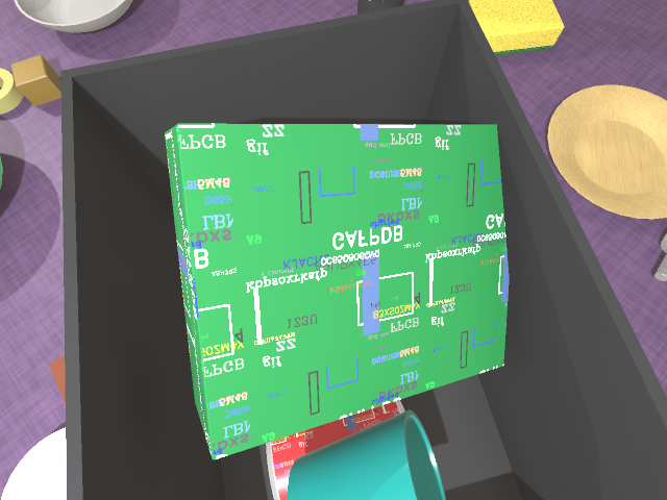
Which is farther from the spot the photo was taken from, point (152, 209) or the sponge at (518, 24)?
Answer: sponge at (518, 24)
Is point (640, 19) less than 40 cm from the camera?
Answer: nope
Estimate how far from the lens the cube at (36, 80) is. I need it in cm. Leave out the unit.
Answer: 49.6
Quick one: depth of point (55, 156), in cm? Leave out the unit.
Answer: 49.7
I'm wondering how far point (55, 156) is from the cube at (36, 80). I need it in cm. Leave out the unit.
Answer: 9.1
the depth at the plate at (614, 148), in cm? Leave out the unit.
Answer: 48.8
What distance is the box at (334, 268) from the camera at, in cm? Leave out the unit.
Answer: 23.2
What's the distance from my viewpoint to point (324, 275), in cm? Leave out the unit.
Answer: 23.0
